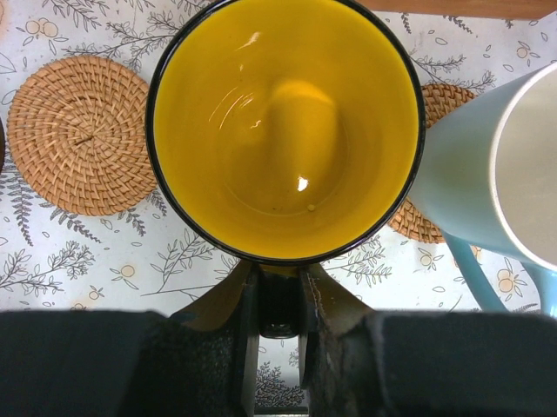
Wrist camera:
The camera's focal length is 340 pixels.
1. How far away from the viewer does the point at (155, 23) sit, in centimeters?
21
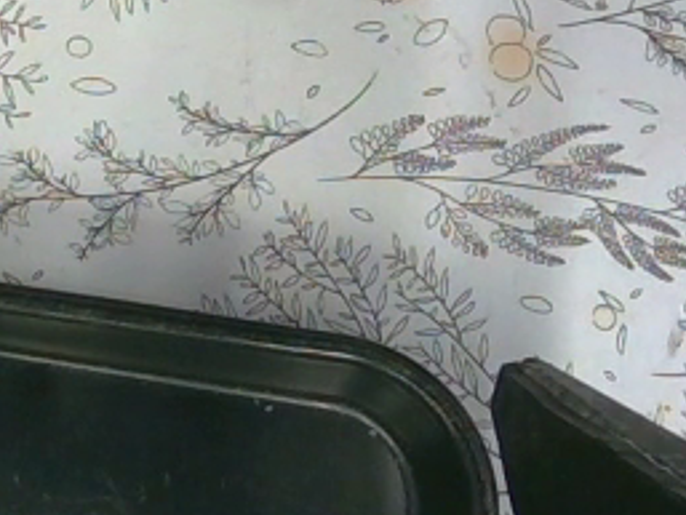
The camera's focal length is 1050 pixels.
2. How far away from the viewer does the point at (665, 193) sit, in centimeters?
27
